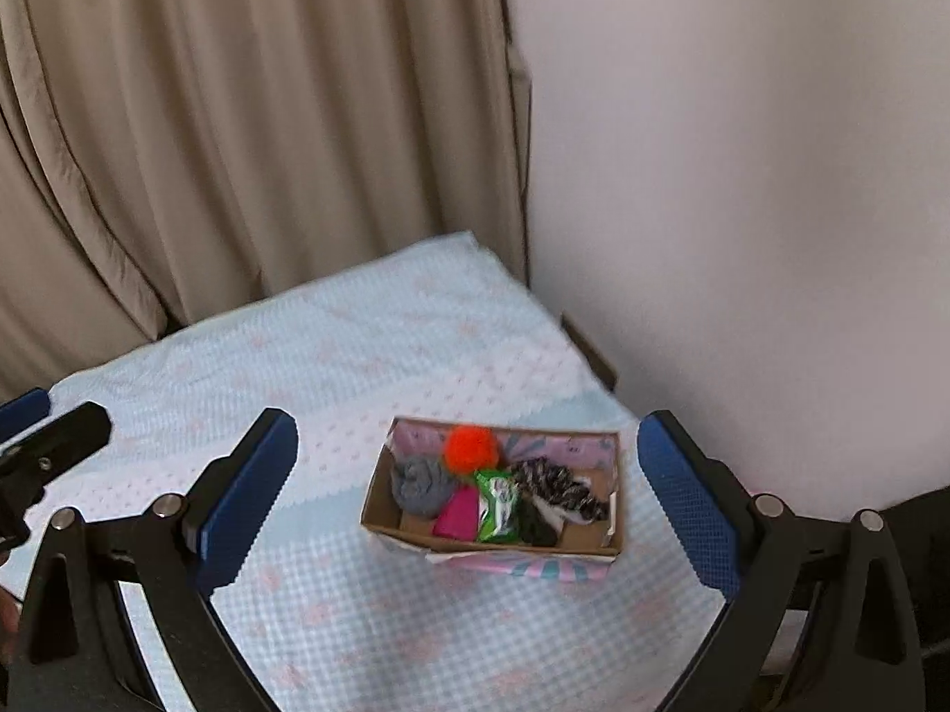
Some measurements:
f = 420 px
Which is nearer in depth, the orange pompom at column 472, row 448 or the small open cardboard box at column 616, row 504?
The small open cardboard box.
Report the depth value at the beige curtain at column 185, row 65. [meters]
Approximately 0.689 meters.
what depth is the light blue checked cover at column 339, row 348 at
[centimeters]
Approximately 83.6 centimeters.
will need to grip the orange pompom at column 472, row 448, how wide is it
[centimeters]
Approximately 7.3 centimeters.
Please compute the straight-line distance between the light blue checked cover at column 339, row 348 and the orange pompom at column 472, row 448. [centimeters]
Approximately 42.8 centimeters.
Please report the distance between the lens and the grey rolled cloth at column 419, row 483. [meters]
Approximately 0.514 meters.
